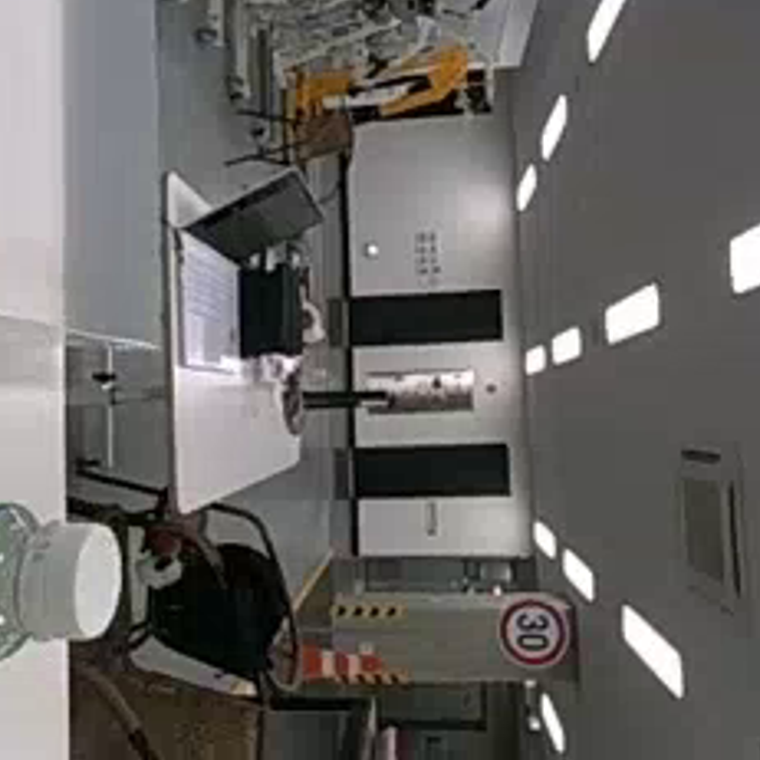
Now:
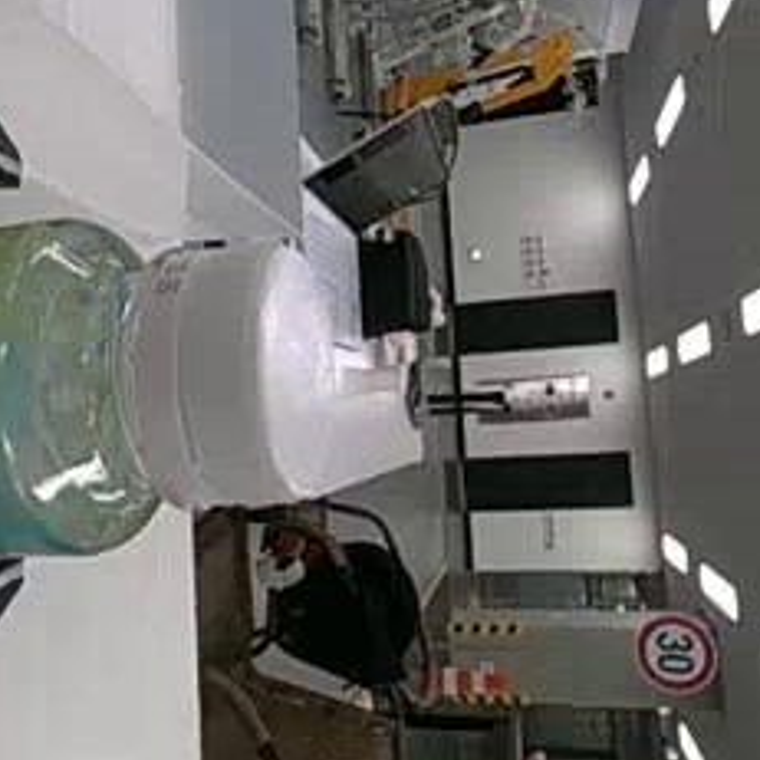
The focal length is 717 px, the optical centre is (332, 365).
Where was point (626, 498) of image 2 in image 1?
[504, 487]
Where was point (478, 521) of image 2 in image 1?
[366, 507]
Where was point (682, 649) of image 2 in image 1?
[539, 629]
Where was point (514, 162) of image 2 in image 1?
[411, 165]
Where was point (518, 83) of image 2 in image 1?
[415, 90]
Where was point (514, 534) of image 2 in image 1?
[400, 520]
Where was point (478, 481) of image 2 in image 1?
[366, 470]
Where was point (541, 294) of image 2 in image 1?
[431, 291]
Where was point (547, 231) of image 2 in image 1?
[441, 230]
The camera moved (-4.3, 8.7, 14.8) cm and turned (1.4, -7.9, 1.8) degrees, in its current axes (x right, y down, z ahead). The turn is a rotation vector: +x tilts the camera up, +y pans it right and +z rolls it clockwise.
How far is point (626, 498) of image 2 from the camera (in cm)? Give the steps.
Same point in image 1: (504, 487)
Lens distortion: small
With the camera's turn undone = (504, 487) rotated by (-1.4, 7.9, -1.8) degrees = (618, 504)
Disparity in x = 618 - 626 = -8 px, too small to triangulate
Depth by eye: about 674.1 cm
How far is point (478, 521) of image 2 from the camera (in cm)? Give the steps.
Same point in image 1: (366, 507)
Lens distortion: small
With the camera's turn undone = (366, 507) rotated by (-1.4, 7.9, -1.8) degrees = (472, 525)
Disparity in x = 472 - 478 = -6 px, too small to triangulate
Depth by eye: about 702.8 cm
